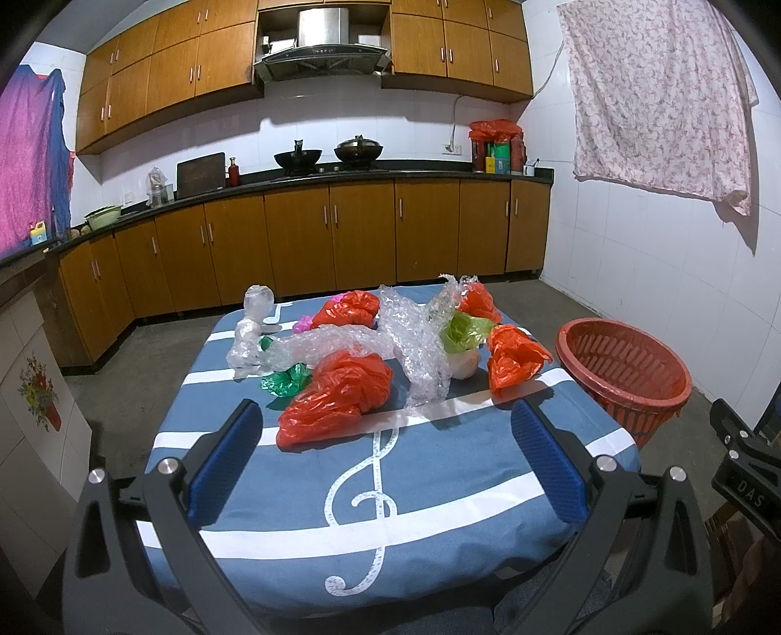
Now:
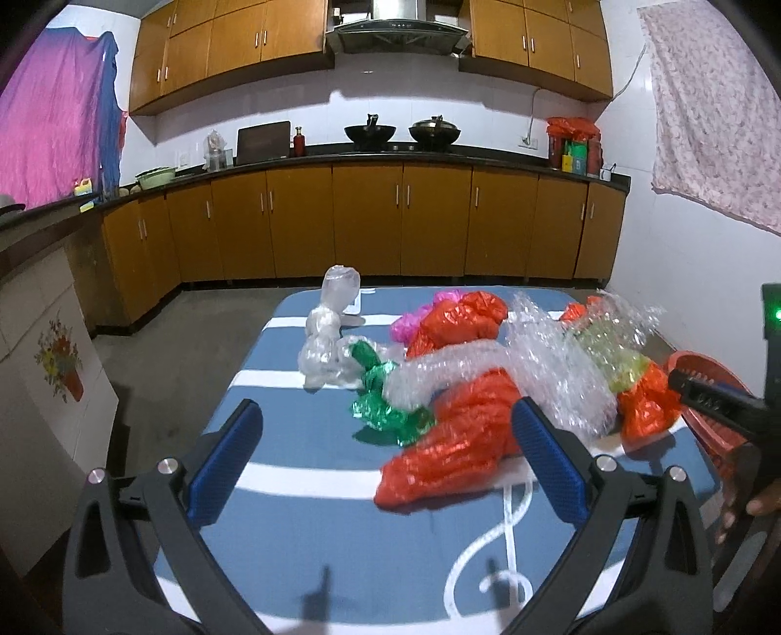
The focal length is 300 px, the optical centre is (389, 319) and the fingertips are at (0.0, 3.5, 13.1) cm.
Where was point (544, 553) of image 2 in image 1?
[404, 480]
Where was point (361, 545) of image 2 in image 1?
[267, 475]
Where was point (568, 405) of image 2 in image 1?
[416, 364]
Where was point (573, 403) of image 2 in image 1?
[420, 363]
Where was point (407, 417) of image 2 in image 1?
[300, 386]
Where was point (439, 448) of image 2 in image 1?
[309, 398]
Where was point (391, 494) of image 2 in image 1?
[284, 435]
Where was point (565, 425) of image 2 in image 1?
[414, 379]
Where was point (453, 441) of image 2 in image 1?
[320, 393]
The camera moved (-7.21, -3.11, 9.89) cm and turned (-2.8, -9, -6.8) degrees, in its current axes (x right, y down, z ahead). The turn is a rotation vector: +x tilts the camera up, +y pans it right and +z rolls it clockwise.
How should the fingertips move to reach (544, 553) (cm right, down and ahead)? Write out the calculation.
Match in image 1: (404, 480)
Lens distortion: too large to triangulate
Depth by eye ≈ 14.0 cm
Right of the camera ≈ 10.8 cm
Down from the camera ≈ 16.4 cm
From the fingertips = (right, down, depth) - fingertips = (10.8, 16.4, 14.0) - (0.0, 3.5, 13.1) = (10.8, 12.9, 0.9) cm
Would the fingertips close on that exact spot? no
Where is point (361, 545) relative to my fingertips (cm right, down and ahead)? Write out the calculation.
Match in image 1: (267, 475)
Lens distortion: too large to triangulate
Depth by eye ≈ 15.9 cm
Right of the camera ≈ -1.9 cm
Down from the camera ≈ 15.2 cm
From the fingertips = (right, down, depth) - fingertips = (-1.9, 15.2, 15.9) - (0.0, 3.5, 13.1) = (-1.9, 11.7, 2.8) cm
Would the fingertips close on that exact spot? no
